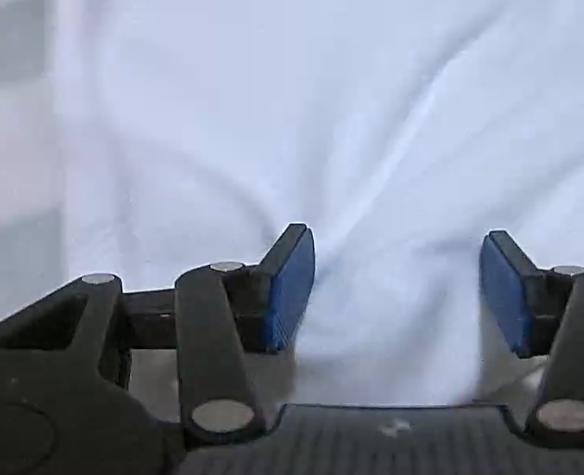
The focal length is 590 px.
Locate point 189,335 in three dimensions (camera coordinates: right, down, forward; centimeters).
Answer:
(-1.6, 1.5, 9.1)

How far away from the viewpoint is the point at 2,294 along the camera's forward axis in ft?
0.639

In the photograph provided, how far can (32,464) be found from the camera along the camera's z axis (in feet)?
0.198

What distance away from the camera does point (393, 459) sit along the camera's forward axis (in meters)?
0.060

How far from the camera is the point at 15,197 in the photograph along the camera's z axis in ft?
0.703

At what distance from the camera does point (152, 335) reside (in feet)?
0.338

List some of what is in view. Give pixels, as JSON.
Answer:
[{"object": "white garment", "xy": [401, 62]}]

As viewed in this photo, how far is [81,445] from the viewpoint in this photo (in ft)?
0.209

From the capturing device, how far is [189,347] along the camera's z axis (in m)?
0.087

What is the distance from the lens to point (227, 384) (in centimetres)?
7.7
